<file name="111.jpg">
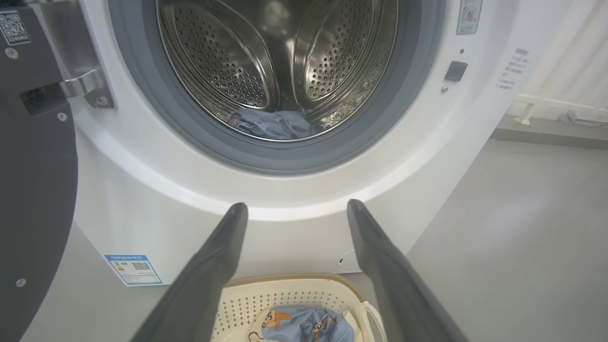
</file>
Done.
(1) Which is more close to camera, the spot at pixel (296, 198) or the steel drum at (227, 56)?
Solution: the spot at pixel (296, 198)
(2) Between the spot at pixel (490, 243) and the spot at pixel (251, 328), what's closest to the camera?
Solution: the spot at pixel (251, 328)
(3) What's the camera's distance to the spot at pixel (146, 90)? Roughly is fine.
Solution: ~0.23 m
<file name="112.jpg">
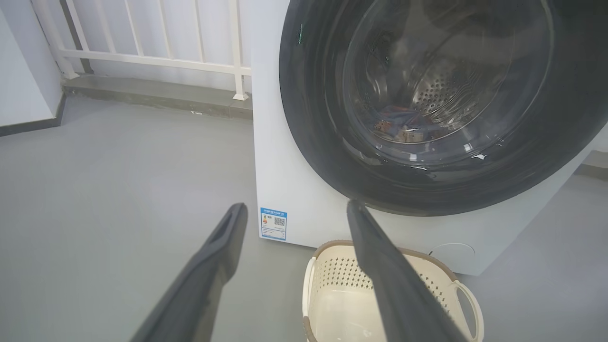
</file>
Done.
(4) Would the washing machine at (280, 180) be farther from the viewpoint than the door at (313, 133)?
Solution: yes
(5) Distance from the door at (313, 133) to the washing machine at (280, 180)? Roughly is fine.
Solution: ~0.15 m
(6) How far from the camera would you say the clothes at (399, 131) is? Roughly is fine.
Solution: ~0.40 m
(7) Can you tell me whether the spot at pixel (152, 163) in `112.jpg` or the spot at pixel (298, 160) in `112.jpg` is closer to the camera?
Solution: the spot at pixel (298, 160) in `112.jpg`
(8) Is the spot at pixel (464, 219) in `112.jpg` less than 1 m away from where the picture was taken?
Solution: yes
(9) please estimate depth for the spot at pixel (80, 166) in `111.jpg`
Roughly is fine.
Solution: ~0.26 m
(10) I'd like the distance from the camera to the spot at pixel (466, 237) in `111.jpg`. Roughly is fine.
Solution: ~0.65 m
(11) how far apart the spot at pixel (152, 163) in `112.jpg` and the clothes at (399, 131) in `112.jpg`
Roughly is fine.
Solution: ~0.87 m
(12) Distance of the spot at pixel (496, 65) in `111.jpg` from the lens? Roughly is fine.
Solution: ~0.25 m
